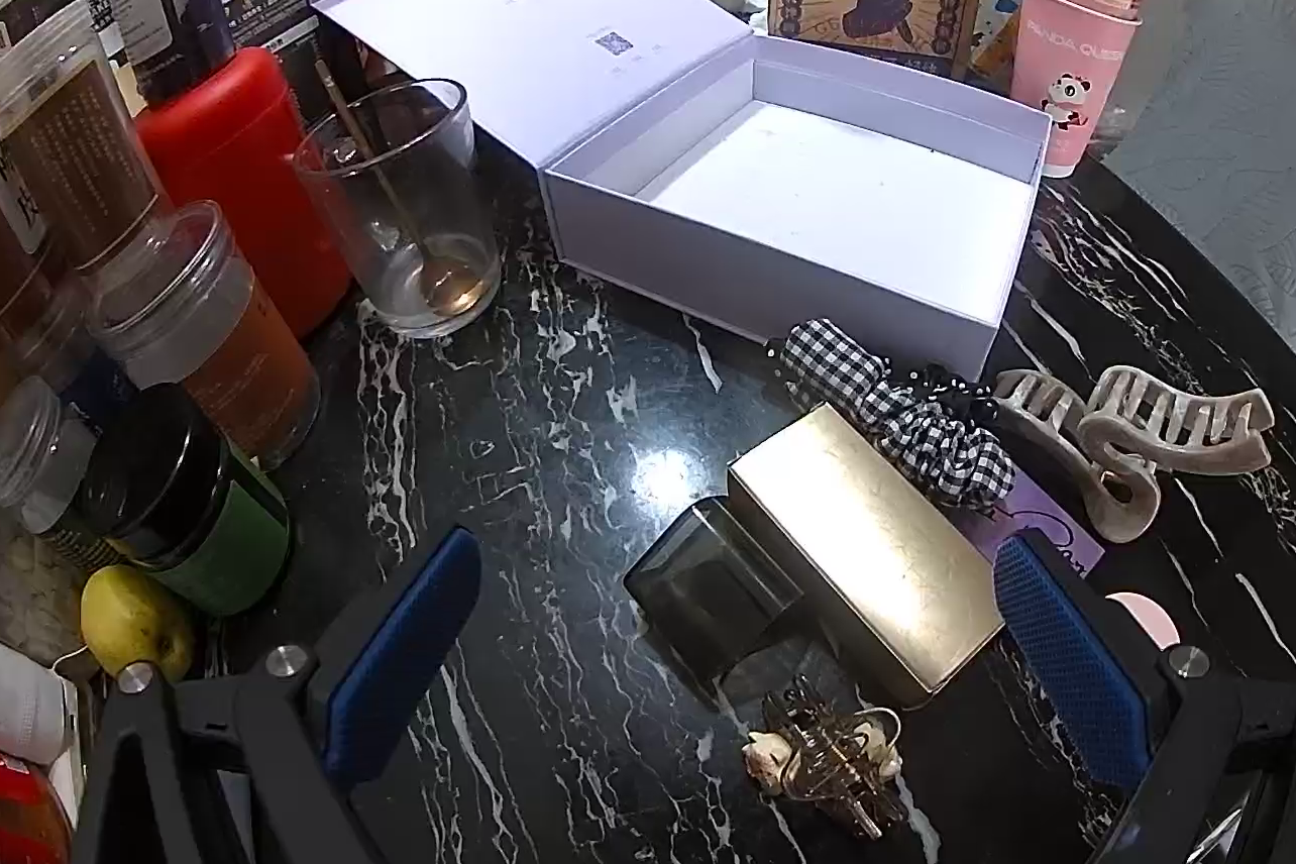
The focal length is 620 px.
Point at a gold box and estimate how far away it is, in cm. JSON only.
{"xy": [898, 591], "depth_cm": 17.2}
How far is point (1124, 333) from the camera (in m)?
0.29
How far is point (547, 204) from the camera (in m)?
0.30
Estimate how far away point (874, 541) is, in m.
0.18
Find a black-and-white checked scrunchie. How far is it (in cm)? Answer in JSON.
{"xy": [955, 459], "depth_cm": 19.7}
